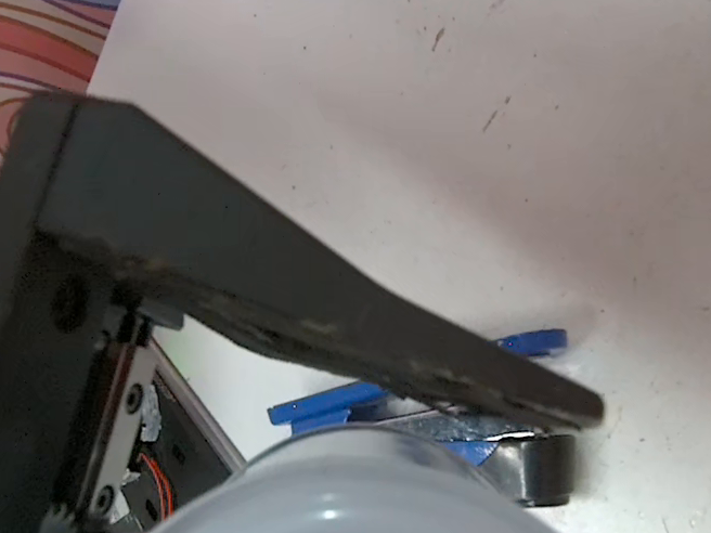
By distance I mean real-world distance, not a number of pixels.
<question>Let me check the distance from the point at (2, 219) to the point at (699, 332). No need to be exact. Tell me briefly.</question>
<answer>About 242 mm.</answer>
<question>Let me check the distance from the point at (130, 388) to the point at (563, 128). No need to be exact. Tell me briefly.</question>
<answer>About 236 mm.</answer>
<question>Let me check the distance from the point at (206, 176) to the point at (388, 156). No need to be exact. Tell me briefly.</question>
<answer>About 288 mm.</answer>
<question>please estimate depth for the point at (206, 176)
No need to be exact. Tell me briefly.</question>
<answer>Depth: 97 mm.</answer>
<question>Camera-wise, the point at (699, 332) or the point at (563, 128), which is closer? Tell me briefly.</question>
<answer>The point at (699, 332) is closer.</answer>
<question>What's the distance to the point at (388, 156) from the camera position? No need to be exact. Tell me briefly.</question>
<answer>380 mm, roughly.</answer>
<question>Find the distance between the point at (2, 219) and the camera. No need to be exact. Tell me briefly.</question>
<answer>Around 96 mm.</answer>
<question>The point at (288, 260) — depth? No need to be exact. Tell me briefly.</question>
<answer>Looks like 97 mm.</answer>
